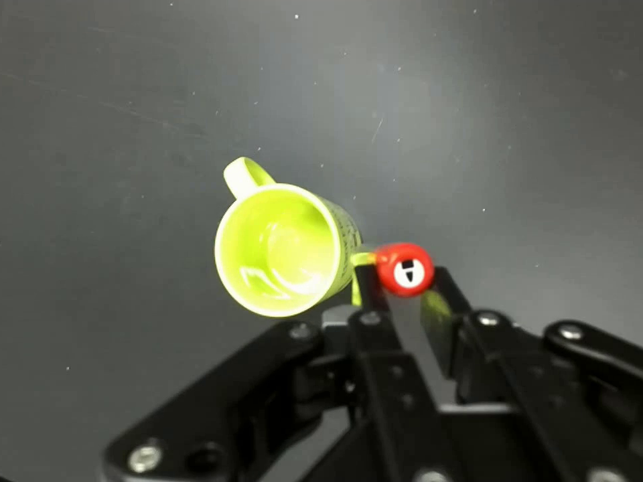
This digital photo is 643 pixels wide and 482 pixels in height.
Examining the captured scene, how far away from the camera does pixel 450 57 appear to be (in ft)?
1.27

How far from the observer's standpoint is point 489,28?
37.9 centimetres

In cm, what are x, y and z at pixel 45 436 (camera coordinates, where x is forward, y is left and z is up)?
(47.7, 27.0, -19.2)

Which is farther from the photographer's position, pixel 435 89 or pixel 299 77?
pixel 299 77

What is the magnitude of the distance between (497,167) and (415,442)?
33.5 centimetres

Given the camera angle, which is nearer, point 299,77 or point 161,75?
point 299,77

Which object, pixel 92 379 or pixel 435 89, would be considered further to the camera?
pixel 92 379

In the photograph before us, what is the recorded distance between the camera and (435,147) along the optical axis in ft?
1.27

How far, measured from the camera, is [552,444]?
0.253 feet

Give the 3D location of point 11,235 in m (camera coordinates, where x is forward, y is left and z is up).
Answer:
(0.488, 0.311, 0.005)

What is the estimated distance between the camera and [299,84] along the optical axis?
1.364 ft

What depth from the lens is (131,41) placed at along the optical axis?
0.46 m

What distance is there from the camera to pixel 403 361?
0.10 meters

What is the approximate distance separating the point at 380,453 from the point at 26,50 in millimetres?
552

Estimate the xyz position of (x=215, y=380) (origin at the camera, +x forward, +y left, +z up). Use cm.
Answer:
(10.2, 2.2, -2.9)

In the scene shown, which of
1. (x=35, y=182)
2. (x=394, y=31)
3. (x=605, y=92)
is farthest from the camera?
(x=35, y=182)

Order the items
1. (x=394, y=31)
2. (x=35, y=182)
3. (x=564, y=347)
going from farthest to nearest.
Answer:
1. (x=35, y=182)
2. (x=394, y=31)
3. (x=564, y=347)

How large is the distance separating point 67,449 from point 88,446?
0.03 metres

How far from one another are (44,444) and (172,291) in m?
0.21

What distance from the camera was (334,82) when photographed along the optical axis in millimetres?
408

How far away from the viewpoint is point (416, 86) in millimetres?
392

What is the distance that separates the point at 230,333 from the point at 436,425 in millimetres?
366

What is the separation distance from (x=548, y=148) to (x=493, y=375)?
311 mm
